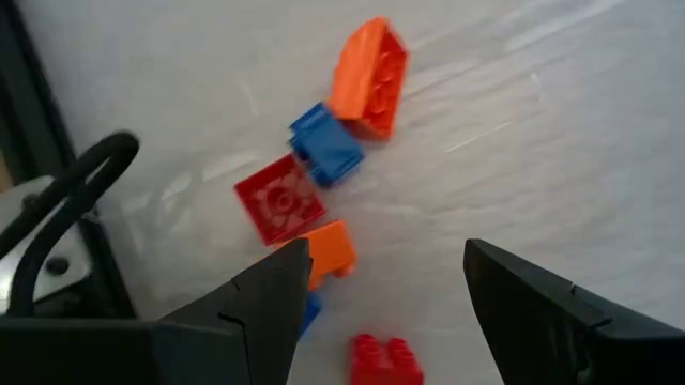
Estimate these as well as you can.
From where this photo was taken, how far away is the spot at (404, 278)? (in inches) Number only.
6.9
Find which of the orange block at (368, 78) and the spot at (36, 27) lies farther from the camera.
spot at (36, 27)
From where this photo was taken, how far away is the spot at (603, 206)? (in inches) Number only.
7.2
